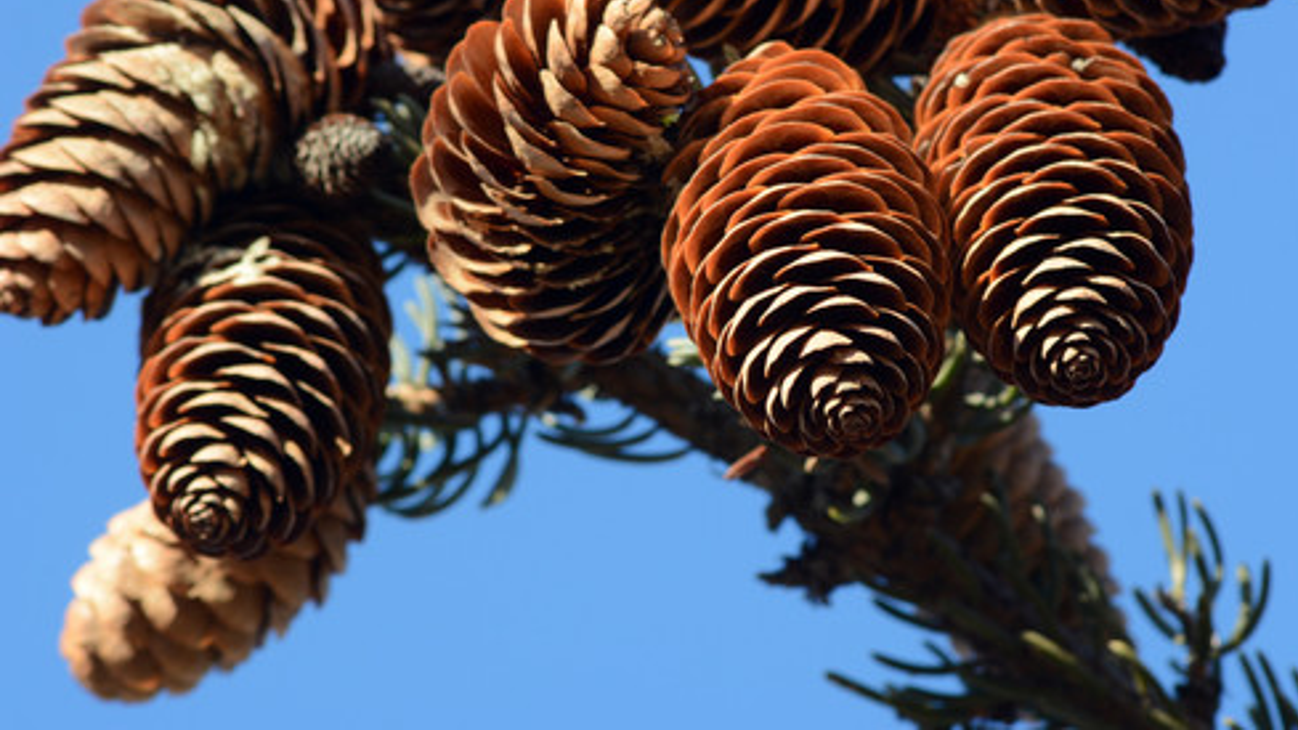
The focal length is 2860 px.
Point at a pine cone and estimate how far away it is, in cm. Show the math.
Pixel: (805, 256)
Endpoints: (768, 49), (848, 452)
Size in the image = sqrt((848 - 768)^2 + (452 - 49)^2) = 411 px
Actual size: about 4.3 cm
Depth = focal length * actual size / size in the image = 2860 * 4.3 / 411 = 29.9 cm
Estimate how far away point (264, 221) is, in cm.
36.9
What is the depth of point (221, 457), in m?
0.34
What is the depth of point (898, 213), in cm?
30.0
